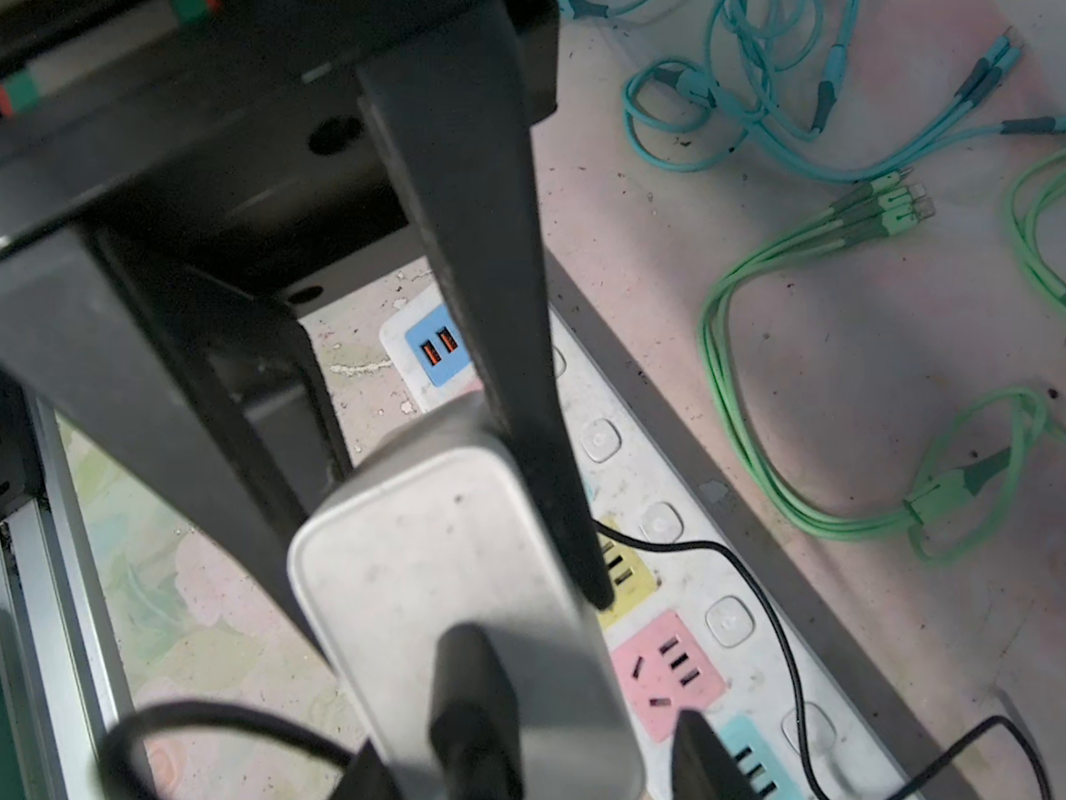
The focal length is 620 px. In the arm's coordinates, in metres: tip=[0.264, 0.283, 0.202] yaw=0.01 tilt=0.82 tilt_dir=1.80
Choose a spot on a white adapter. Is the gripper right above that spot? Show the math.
White adapter: at (421, 552)
Going straight down, the gripper lands at: (524, 747)
Error right in the image: about -0.007 m
Error up in the image: about 0.024 m
Image right, in the arm's axes = (cos(yaw), sin(yaw)) = (cos(0.01), sin(0.01)) = (1.000, 0.010)
Image up, in the arm's axes = (-sin(yaw), cos(yaw)) = (-0.010, 1.000)
Move = error right * image right + error up * image up = -0.007 * (1.000, 0.010) + 0.024 * (-0.010, 1.000) = (-0.007, 0.024) m
Target = tip + move = (0.264, 0.283) + (-0.007, 0.024) = (0.257, 0.307) m
Distance to move = sqrt((-0.007)^2 + 0.024^2) = 0.025 m
Lined up (within 0.02 m)? 0.025 >= 0.02, so no
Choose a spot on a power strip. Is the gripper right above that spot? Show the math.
Power strip: at (688, 635)
Going straight down, the gripper lands at: (524, 747)
Error right in the image: about 0.028 m
Error up in the image: about 0.012 m
Image right, in the arm's axes = (cos(yaw), sin(yaw)) = (cos(0.01), sin(0.01)) = (1.000, 0.010)
Image up, in the arm's axes = (-sin(yaw), cos(yaw)) = (-0.010, 1.000)
Move = error right * image right + error up * image up = 0.028 * (1.000, 0.010) + 0.012 * (-0.010, 1.000) = (0.028, 0.012) m
Target = tip + move = (0.264, 0.283) + (0.028, 0.012) = (0.292, 0.295) m
Distance to move = sqrt(0.028^2 + 0.012^2) = 0.030 m
Lined up (within 0.02 m)? 0.030 >= 0.02, so no
